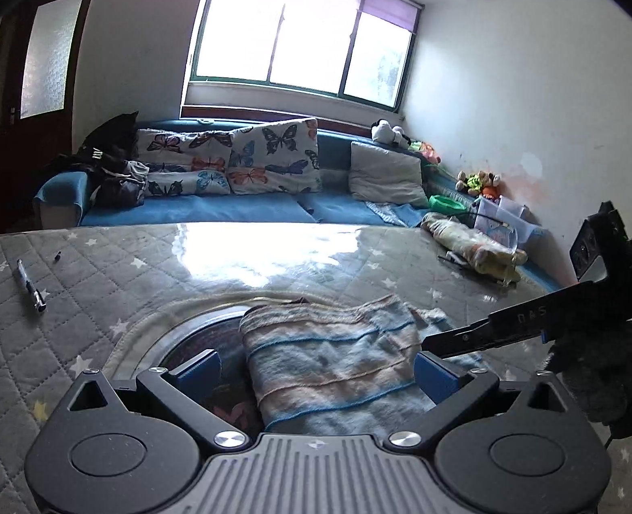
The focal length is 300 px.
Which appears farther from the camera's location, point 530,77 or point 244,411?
point 530,77

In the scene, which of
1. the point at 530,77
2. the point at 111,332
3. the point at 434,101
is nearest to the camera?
the point at 111,332

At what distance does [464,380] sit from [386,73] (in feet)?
10.79

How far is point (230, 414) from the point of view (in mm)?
198

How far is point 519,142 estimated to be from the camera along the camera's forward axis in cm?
164.3

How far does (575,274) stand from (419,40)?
8.718 ft

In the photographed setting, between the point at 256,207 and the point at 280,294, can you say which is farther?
the point at 256,207

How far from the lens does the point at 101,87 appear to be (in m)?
1.31

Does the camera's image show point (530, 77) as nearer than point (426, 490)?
No

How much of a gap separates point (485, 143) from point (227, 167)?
73.29 inches

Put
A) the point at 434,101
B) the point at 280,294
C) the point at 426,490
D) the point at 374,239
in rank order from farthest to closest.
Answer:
the point at 434,101, the point at 374,239, the point at 280,294, the point at 426,490

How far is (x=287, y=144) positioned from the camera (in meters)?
1.77

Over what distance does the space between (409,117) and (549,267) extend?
1.99 m

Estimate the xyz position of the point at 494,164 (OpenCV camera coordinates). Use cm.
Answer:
(131.5, -70.9, 187.9)

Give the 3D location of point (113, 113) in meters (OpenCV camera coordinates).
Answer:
(-1.276, -0.941, 1.425)

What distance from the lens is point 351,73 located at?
8.365 feet

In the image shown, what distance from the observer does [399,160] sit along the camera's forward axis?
206.9cm

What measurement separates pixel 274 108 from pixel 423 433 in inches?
105.68

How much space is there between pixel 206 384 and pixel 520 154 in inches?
89.07

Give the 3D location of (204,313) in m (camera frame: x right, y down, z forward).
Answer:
(-0.115, 0.057, 0.291)

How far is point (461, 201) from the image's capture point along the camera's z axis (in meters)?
1.96

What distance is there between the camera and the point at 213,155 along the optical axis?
1606 millimetres

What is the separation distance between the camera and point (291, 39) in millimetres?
2215
